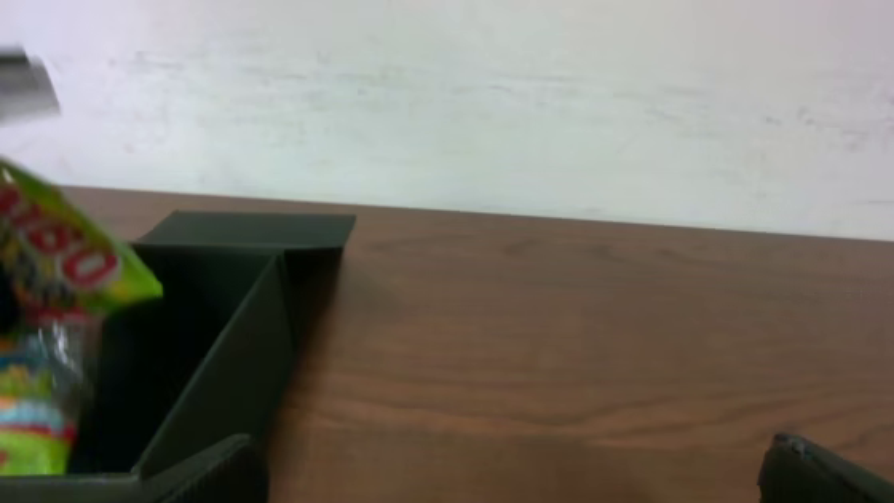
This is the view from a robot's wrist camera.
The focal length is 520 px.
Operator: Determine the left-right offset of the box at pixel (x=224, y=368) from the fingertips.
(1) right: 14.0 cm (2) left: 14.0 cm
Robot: 2
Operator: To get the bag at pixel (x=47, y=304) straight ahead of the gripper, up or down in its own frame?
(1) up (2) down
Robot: 2
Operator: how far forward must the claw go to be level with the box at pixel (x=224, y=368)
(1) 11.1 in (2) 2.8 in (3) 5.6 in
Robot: 3
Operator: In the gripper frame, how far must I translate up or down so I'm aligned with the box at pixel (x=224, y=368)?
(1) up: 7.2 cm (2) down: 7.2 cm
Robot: 2
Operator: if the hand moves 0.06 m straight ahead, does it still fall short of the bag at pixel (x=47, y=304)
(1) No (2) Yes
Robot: 2
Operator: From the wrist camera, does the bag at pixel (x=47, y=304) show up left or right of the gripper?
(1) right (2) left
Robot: 2
